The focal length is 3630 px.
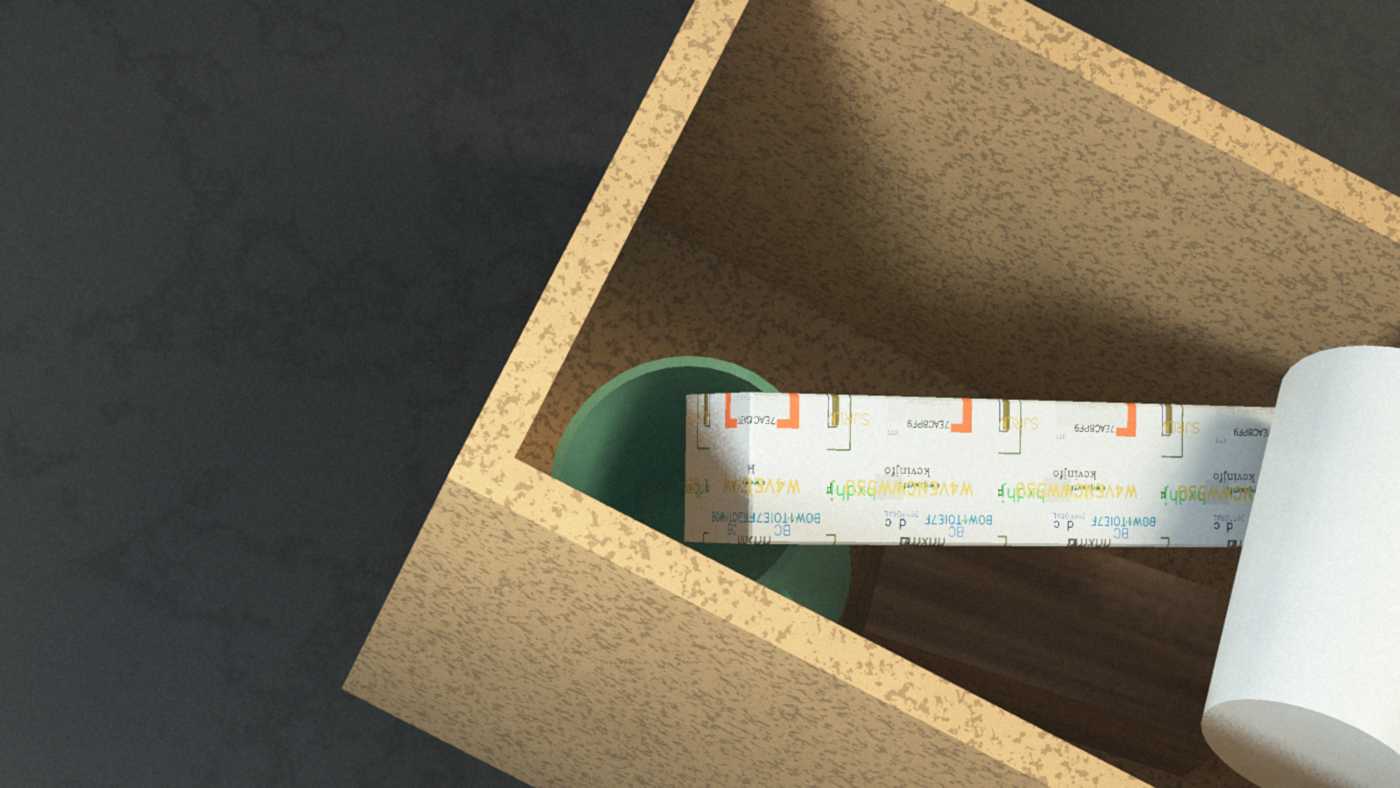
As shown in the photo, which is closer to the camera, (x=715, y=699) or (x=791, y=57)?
(x=715, y=699)

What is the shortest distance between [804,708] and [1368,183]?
0.710 feet

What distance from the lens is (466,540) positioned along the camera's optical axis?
953 mm

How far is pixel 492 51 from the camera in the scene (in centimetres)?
120.1

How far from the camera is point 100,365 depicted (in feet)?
3.731

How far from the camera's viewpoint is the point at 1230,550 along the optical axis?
3.927ft

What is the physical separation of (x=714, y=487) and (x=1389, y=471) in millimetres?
182

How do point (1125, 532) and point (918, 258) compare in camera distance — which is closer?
point (1125, 532)

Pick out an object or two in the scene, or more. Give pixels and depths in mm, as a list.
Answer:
- block (1054, 639): 1129 mm

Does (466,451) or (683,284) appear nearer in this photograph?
(466,451)

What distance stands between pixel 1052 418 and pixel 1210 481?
57mm

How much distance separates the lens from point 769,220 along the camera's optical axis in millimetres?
1152

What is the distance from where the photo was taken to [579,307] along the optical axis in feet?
3.084

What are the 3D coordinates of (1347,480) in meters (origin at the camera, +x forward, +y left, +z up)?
(0.976, -0.174, -0.023)

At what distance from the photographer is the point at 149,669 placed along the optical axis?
1110 millimetres

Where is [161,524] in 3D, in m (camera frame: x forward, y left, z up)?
(1.125, 0.167, -0.040)

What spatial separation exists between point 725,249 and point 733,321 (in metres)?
0.024

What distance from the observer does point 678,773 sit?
1.049 metres
